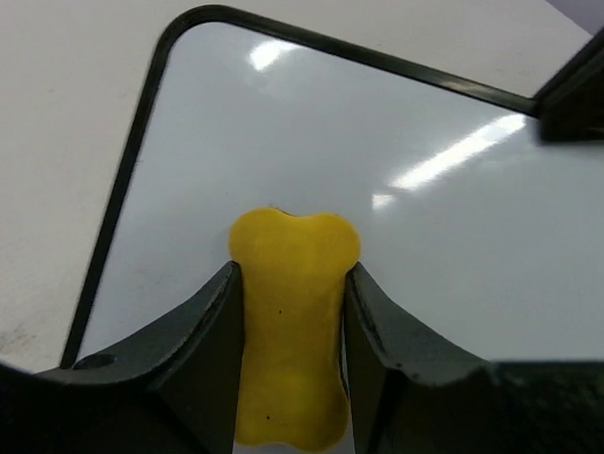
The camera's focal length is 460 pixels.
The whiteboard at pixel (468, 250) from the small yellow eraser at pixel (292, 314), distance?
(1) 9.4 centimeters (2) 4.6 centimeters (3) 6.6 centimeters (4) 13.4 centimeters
3
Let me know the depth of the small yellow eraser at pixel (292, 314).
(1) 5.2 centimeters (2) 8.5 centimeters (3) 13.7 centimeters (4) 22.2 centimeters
3
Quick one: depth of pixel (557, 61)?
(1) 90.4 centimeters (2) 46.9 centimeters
2
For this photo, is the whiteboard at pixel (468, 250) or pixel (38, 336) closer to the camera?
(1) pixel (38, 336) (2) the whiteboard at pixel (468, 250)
2
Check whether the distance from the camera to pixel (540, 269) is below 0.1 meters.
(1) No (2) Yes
1
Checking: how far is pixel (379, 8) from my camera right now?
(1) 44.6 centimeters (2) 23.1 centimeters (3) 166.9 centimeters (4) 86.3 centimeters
1
